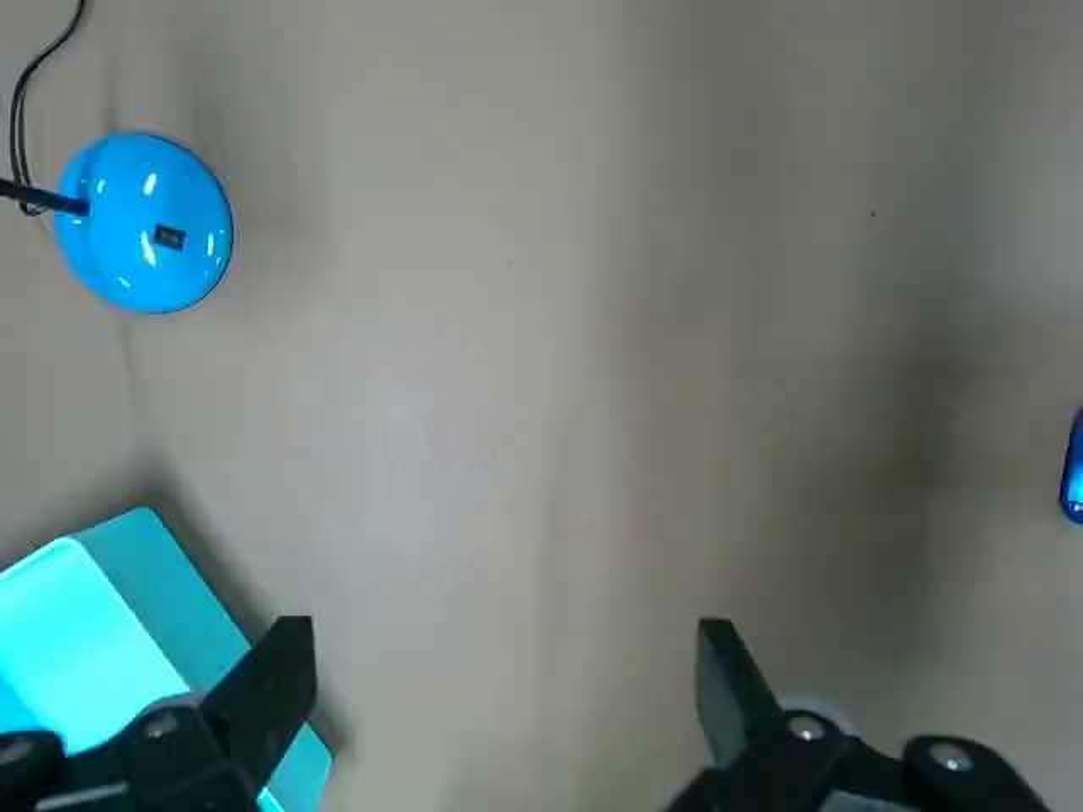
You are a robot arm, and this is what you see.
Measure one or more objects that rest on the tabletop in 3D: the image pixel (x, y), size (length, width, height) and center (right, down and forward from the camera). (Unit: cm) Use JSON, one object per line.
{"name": "shiny blue object", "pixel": [156, 235], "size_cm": [13.6, 13.2, 2.7], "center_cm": [-32.0, -14.6, 52.9]}

